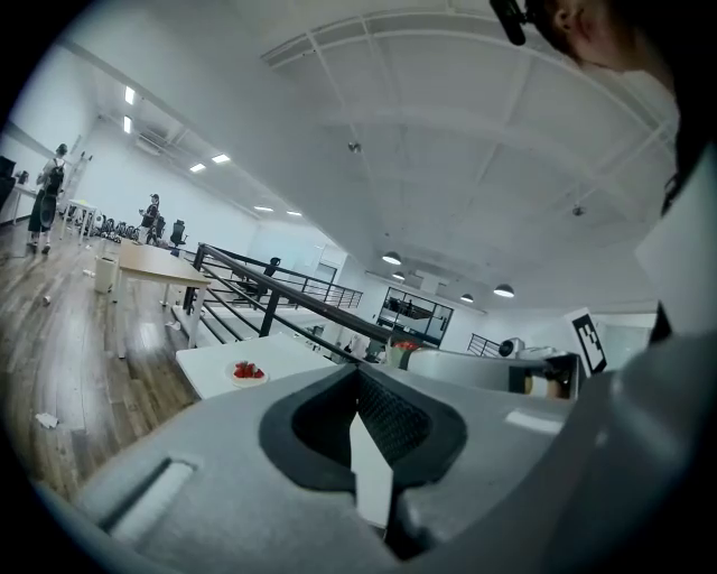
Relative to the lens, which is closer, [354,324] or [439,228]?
[354,324]

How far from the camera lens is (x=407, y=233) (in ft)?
17.614

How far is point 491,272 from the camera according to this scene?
5341 millimetres

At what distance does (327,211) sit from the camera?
3.723 m

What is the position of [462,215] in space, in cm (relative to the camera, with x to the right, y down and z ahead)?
(260.1, -166.4, 362.2)

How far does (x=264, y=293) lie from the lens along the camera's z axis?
3.243 metres

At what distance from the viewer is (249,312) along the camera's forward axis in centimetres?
275.7

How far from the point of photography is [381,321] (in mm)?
7683

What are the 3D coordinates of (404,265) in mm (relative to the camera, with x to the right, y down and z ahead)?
(2143, -801, 7308)

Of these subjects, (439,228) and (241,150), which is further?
(439,228)

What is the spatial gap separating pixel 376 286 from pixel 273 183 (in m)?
6.177

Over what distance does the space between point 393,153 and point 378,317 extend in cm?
642.8

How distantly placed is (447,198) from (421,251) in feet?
9.554

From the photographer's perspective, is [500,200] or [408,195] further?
[408,195]

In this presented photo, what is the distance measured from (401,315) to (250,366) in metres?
7.525

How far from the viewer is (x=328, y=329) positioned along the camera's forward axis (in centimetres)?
873.4

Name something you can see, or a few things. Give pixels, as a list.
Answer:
- small plate [258,381]

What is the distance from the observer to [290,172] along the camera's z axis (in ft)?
7.971
